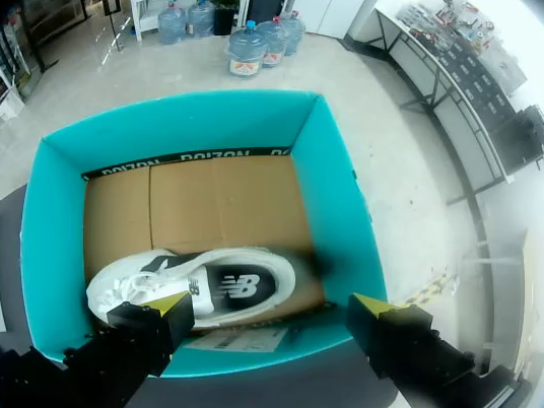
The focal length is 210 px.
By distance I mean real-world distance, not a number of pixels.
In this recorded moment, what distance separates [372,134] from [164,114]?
5.700ft

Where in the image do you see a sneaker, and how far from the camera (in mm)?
(200,288), 202 mm

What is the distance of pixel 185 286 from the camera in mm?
204

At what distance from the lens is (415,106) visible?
1.971m

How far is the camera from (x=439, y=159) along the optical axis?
174.2 centimetres

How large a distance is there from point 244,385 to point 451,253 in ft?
6.669

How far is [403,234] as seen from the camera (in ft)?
4.387

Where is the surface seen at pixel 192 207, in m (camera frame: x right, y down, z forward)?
(-0.126, 0.004, 0.324)

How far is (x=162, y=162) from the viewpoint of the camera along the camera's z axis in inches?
12.97

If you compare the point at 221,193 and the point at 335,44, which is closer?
the point at 221,193

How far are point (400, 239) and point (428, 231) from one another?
1.232 feet

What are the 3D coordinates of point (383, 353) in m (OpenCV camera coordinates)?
(0.043, 0.057, 0.060)

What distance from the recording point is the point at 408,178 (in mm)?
1524

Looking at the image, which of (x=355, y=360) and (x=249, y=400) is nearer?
(x=249, y=400)

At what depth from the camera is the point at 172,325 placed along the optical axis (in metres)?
0.075

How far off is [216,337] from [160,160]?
284mm

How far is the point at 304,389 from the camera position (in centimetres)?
25.6

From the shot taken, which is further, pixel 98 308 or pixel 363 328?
pixel 98 308
